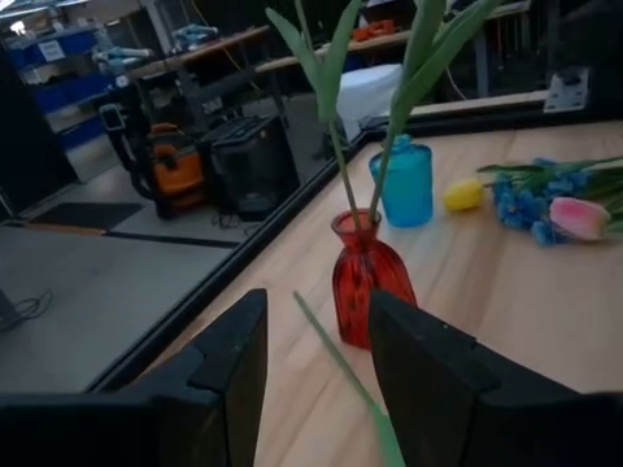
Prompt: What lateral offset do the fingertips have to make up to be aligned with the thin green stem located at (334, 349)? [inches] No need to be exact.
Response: 1in to the right

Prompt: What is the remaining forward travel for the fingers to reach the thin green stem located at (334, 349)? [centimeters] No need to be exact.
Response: 21cm

